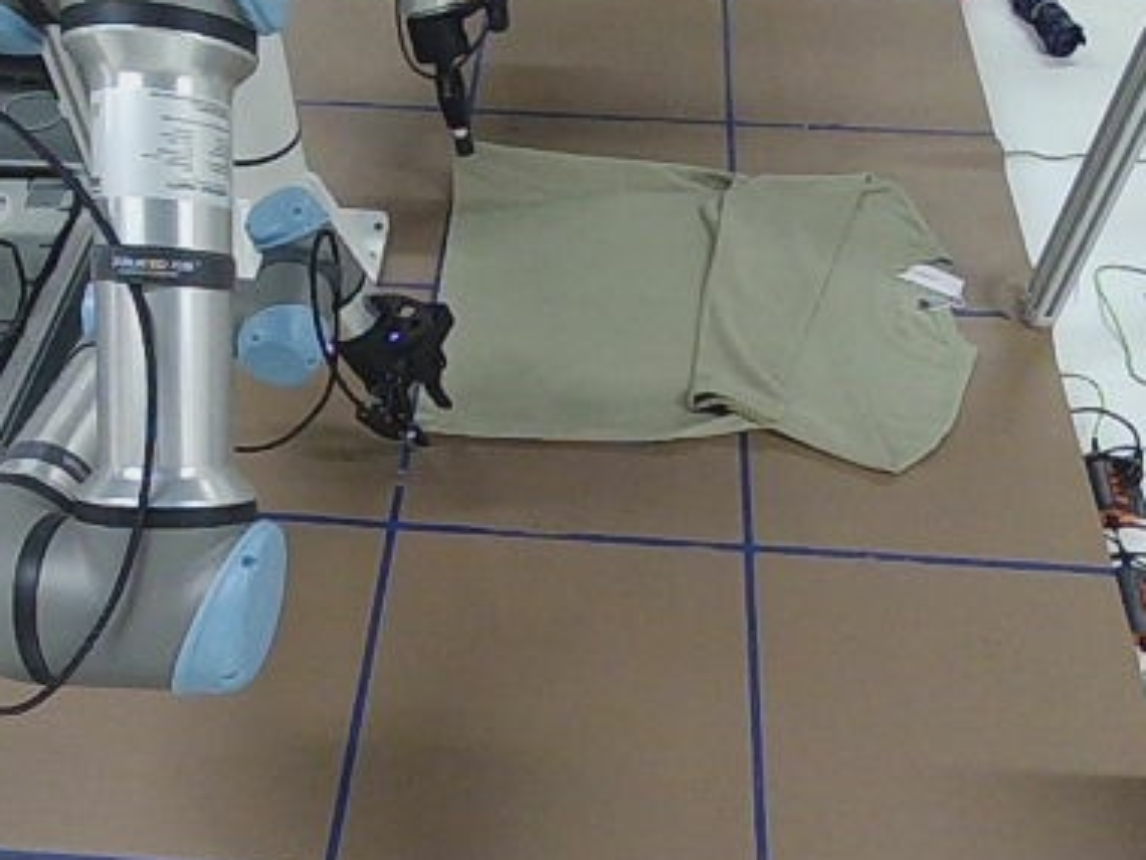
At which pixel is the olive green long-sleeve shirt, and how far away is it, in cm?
(821, 309), 145.3 cm
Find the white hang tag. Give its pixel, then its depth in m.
(921, 273), 1.488 m
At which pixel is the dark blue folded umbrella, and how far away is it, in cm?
(1057, 28), 197.3 cm
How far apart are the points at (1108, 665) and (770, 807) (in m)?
0.40
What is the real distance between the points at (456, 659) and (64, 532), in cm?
50.3
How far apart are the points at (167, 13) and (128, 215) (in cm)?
11.6
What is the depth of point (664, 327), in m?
1.44
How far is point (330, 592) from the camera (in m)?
1.20
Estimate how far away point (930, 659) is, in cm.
115.6
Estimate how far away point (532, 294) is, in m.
1.46
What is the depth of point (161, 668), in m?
0.71
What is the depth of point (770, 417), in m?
1.32
